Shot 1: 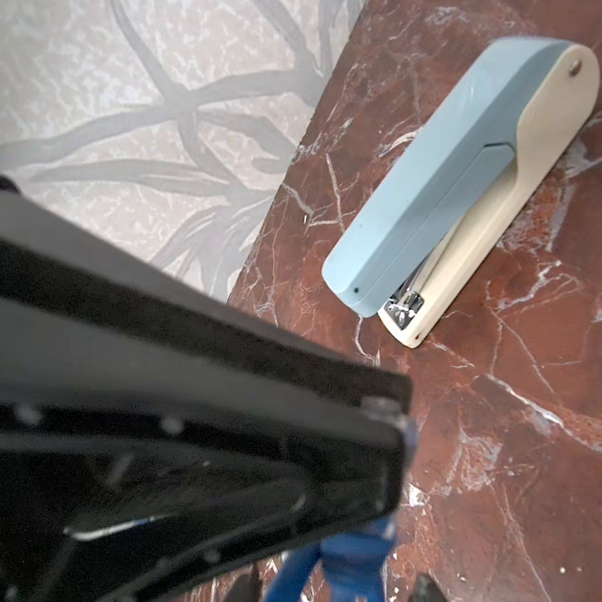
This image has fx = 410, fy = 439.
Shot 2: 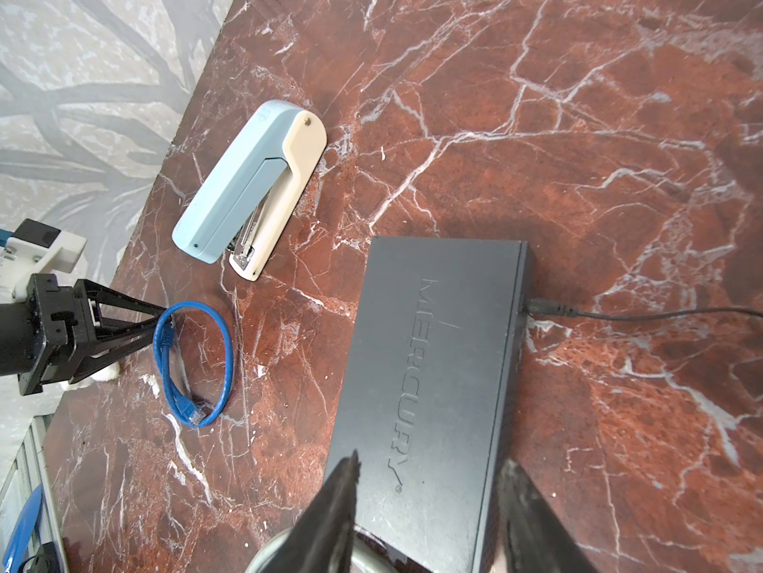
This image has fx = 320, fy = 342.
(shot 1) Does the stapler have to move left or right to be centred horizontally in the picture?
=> Left.
